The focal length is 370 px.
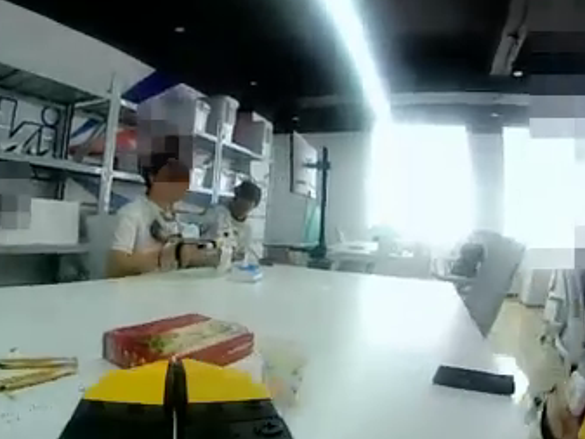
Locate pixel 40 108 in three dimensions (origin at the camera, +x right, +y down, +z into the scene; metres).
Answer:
(-1.911, -0.869, 2.255)

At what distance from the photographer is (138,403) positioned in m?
0.08

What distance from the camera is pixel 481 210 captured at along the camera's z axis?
4587mm

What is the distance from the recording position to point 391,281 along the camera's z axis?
1747mm

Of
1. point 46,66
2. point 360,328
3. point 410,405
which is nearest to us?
point 410,405

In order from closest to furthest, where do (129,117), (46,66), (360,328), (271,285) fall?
(360,328), (271,285), (46,66), (129,117)

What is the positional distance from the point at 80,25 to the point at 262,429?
11.213ft

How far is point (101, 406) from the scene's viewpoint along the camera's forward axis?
7.5 cm

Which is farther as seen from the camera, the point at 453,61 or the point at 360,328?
the point at 453,61

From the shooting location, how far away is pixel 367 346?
79.0 centimetres

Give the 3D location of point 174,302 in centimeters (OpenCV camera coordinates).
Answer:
(-32.6, 24.1, 98.5)

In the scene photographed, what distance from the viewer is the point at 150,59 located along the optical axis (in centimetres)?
340.6

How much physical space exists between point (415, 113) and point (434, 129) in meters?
0.35

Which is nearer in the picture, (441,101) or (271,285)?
(271,285)

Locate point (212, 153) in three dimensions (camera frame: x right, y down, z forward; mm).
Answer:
(-836, -699, 3773)

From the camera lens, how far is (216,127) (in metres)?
3.70

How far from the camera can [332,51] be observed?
144.81 inches

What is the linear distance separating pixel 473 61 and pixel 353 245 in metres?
2.64

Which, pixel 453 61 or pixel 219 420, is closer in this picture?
pixel 219 420

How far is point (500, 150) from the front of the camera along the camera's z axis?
456.1 cm

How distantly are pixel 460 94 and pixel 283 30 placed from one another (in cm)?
281.0

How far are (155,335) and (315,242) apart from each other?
184.4 cm

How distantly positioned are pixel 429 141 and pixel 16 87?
491.1 cm
